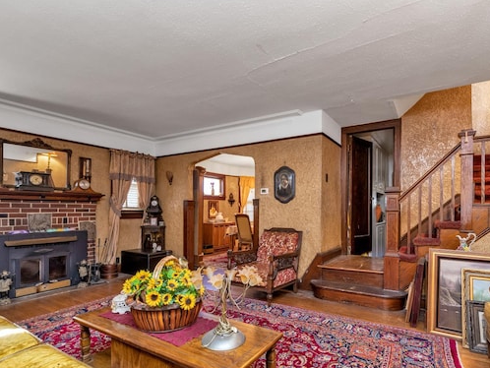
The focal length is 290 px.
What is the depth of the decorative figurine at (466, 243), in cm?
301.6
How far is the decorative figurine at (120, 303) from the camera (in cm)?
215.0
